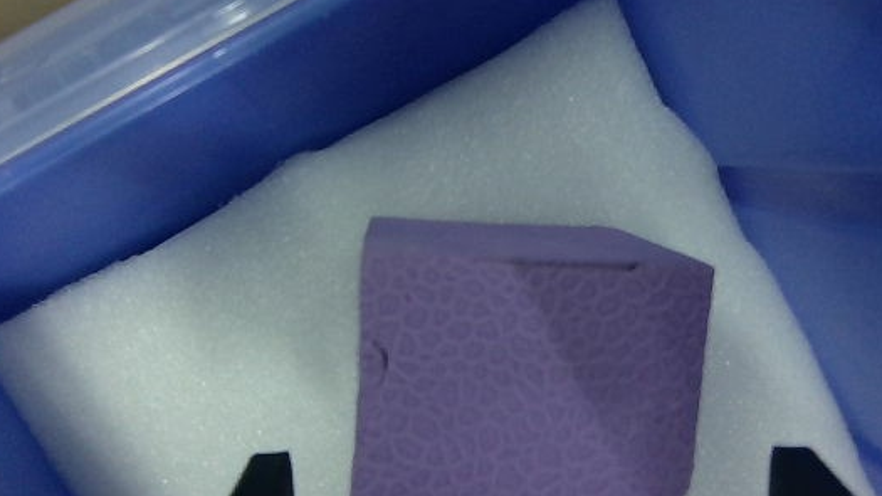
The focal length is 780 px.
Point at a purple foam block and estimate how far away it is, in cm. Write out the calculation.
Location: (519, 406)
Edge pixels: (359, 403), (696, 423)
Size in the image = sqrt((696 - 359)^2 + (423 - 403)^2) = 338 px
Real size: about 5.6 cm
Depth = focal length * real size / size in the image = 780 * 5.6 / 338 = 12.9 cm
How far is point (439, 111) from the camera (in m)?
0.18
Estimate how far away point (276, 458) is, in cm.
13.5
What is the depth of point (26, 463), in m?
0.17
